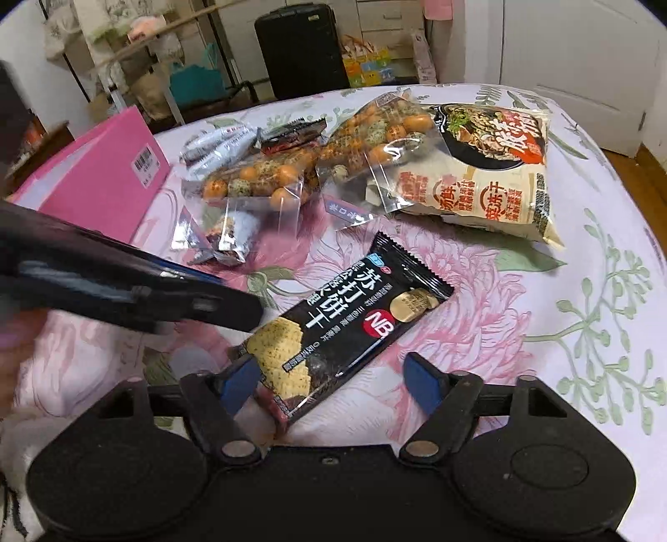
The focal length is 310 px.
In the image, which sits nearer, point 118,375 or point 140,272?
point 140,272

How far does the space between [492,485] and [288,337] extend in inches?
5.48

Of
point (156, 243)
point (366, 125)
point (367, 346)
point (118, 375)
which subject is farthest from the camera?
point (156, 243)

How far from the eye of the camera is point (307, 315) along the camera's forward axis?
17.6cm

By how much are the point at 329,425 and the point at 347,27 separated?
1.77m

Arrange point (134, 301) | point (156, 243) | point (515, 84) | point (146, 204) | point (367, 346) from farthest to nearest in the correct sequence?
point (515, 84) > point (146, 204) > point (156, 243) > point (367, 346) > point (134, 301)

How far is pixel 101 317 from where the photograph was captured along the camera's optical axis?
7.6 cm

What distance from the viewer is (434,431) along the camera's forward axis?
63 millimetres

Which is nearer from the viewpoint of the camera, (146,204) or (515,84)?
(146,204)

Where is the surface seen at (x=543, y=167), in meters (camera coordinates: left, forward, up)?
(-0.150, 0.170, 0.085)

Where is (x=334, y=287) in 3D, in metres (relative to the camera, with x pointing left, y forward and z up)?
(-0.002, 0.185, 0.000)

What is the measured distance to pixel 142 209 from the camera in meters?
0.31

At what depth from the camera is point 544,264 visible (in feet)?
0.58

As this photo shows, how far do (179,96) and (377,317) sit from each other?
1545 millimetres

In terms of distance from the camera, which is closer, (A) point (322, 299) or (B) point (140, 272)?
(B) point (140, 272)

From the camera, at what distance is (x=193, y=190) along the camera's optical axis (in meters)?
0.29

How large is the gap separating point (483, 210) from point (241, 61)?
67.70 inches

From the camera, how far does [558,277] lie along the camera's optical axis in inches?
6.57

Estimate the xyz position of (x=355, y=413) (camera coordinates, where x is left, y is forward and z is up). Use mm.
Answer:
(-13, 151, -64)

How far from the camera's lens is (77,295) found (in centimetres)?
6.9

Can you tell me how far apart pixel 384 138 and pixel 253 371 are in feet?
0.58

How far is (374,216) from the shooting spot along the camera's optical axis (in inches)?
8.18

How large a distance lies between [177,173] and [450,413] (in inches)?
15.80
